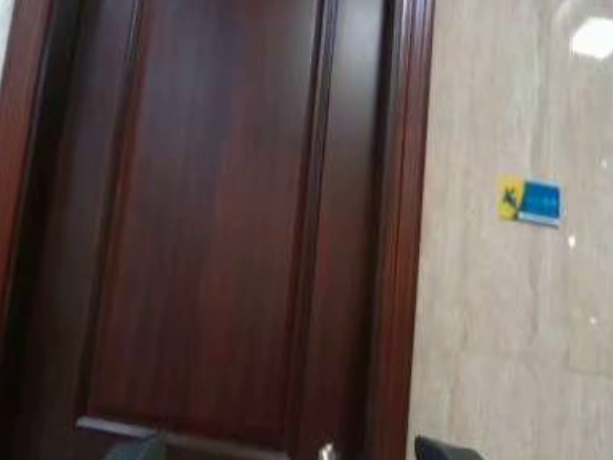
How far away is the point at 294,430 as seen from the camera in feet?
3.286

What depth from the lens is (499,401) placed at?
96.6cm

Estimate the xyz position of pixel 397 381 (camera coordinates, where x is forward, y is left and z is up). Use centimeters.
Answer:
(93.2, -16.1, -20.2)

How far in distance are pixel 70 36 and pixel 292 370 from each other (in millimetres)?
673

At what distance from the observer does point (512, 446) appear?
95.2 centimetres

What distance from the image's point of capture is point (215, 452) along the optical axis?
0.977 metres

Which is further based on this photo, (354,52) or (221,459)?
(354,52)

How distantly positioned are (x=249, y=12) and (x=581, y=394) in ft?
2.830

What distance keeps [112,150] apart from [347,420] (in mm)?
620

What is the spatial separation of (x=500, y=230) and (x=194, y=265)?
59.6 centimetres

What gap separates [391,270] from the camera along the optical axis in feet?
3.203

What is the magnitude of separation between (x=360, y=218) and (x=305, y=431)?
33.8 centimetres

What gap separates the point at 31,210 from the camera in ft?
3.083

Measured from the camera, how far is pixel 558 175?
1062 mm

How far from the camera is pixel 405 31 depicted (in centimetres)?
105.4

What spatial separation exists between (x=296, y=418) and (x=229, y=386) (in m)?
0.137

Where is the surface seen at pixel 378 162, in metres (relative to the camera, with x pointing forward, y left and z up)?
(1.082, -0.144, 0.102)

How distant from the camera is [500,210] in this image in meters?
1.037

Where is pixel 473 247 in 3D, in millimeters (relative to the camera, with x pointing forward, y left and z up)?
(1018, -315, -26)
